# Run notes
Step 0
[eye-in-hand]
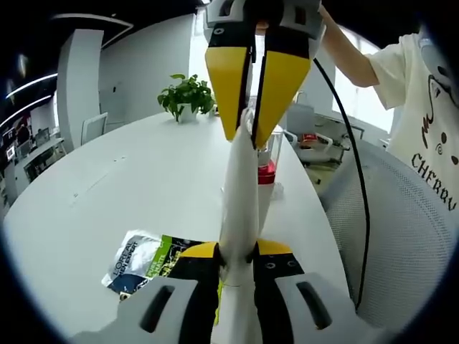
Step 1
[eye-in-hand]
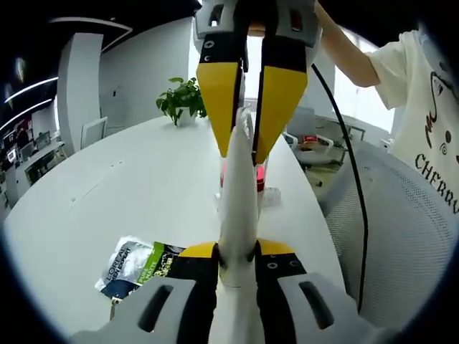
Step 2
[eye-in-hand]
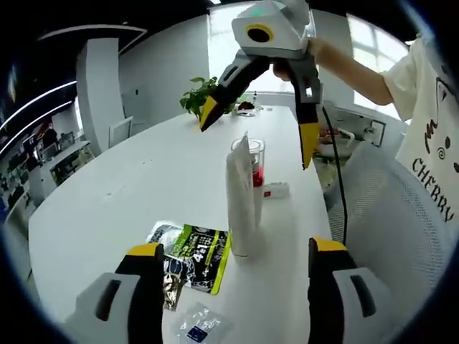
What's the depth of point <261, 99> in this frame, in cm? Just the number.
217.2
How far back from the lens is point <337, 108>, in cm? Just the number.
178.5
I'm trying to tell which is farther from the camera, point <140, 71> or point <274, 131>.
point <140, 71>
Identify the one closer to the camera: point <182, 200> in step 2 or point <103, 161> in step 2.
point <182, 200> in step 2
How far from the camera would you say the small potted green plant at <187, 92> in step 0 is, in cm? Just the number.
79.0
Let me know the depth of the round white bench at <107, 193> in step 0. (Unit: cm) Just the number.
26.3
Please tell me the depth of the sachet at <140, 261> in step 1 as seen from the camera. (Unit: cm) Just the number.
15.2
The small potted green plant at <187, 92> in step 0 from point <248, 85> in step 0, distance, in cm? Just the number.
88.5
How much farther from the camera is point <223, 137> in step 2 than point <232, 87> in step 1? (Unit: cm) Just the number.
64.7
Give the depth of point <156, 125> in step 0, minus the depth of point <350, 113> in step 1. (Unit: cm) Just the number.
-111.6
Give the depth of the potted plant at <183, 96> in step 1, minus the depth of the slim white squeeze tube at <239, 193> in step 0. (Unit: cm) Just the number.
72.2
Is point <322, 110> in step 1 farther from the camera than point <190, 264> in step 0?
Yep
